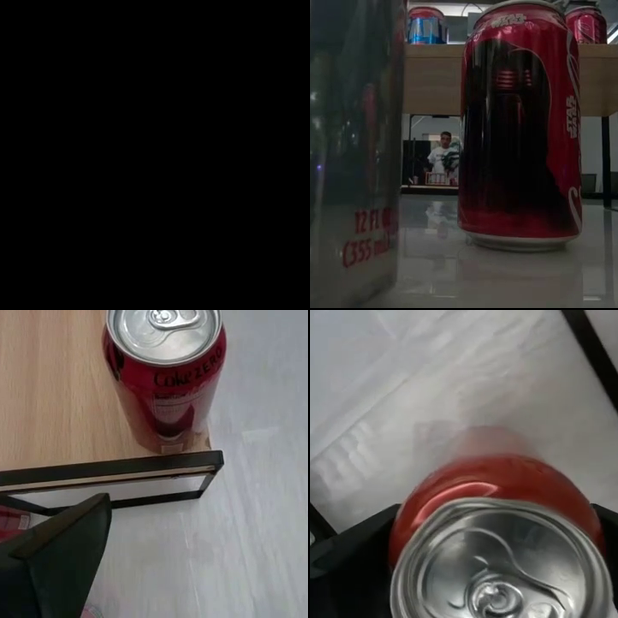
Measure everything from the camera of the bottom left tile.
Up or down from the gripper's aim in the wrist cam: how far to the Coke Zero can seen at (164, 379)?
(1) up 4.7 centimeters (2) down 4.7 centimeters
(1) up 4.7 centimeters
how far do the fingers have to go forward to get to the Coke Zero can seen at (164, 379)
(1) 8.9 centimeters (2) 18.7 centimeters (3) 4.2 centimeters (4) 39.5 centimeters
(3) 4.2 centimeters
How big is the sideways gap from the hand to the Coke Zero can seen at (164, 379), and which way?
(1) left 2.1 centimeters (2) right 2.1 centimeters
(1) left 2.1 centimeters
